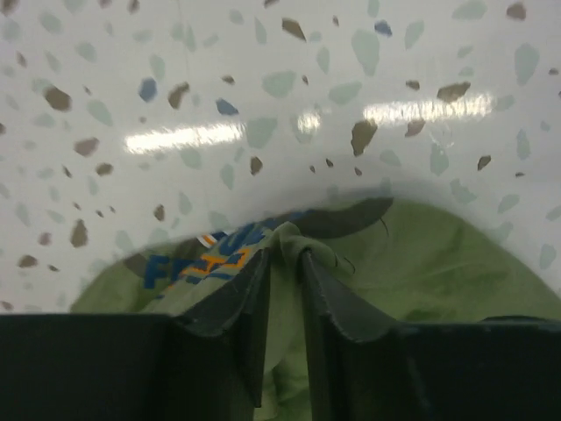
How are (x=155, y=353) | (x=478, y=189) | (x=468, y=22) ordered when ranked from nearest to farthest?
(x=155, y=353) < (x=468, y=22) < (x=478, y=189)

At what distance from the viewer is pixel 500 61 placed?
202 millimetres

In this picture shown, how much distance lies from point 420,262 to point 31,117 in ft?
0.963

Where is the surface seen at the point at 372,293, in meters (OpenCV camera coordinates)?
(0.055, 0.050, 0.222)

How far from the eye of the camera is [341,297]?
0.091 meters

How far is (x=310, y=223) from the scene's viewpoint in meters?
0.231

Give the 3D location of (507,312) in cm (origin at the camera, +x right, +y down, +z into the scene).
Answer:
(14.2, 6.2, 22.0)

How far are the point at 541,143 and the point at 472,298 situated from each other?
10.5 centimetres

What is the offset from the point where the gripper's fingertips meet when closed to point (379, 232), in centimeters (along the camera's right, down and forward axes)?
(5.9, -0.7, 6.5)

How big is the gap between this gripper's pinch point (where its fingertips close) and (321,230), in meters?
0.080

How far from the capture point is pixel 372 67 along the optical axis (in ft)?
0.697

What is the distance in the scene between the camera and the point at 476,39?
0.201 m

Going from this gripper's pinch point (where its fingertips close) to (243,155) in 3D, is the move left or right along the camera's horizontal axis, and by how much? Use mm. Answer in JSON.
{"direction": "left", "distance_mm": 29}

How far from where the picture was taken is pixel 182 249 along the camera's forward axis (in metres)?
0.257

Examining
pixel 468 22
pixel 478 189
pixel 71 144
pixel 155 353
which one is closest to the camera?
pixel 155 353

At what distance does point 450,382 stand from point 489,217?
8.96 inches

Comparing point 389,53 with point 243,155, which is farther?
point 243,155

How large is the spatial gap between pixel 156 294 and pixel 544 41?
0.291 m

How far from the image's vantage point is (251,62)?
22.2 cm

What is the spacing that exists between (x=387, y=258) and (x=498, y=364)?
189 millimetres

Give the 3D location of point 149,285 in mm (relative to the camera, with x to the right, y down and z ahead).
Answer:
(-99, 50, 246)

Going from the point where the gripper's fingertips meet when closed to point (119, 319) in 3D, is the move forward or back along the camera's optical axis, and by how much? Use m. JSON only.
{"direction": "back", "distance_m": 0.116}

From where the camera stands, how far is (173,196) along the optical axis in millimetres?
252

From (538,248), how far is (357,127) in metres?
0.144

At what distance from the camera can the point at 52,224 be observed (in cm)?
27.2

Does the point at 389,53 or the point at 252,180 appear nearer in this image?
the point at 389,53
